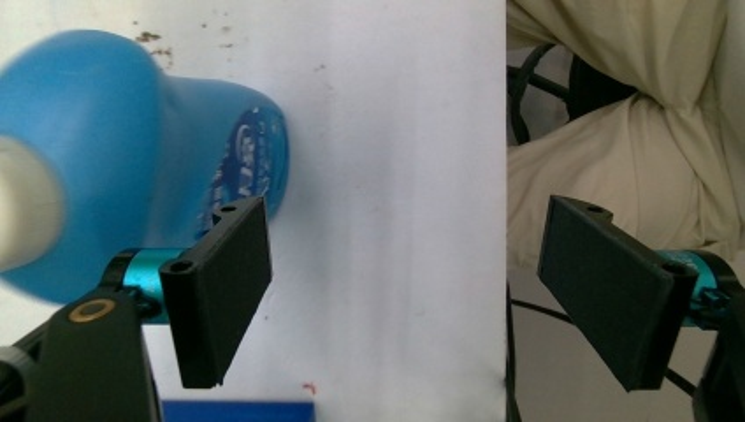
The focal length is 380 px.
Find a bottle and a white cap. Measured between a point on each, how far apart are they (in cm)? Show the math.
Bottle: pixel (136, 145), depth ~ 10.6 cm
White cap: pixel (32, 206), depth ~ 8.6 cm
Difference in the image plane ~ 2.0 cm
Depth difference = 10.6 - 8.6 = 2.0 cm
Straight-line distance = sqrt(difference in the image plane**2 + depth difference**2) = sqrt(2.0**2 + 2.0**2) = 2.8 cm
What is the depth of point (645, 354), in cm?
7.1
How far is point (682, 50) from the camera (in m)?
0.355
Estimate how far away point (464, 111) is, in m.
0.255
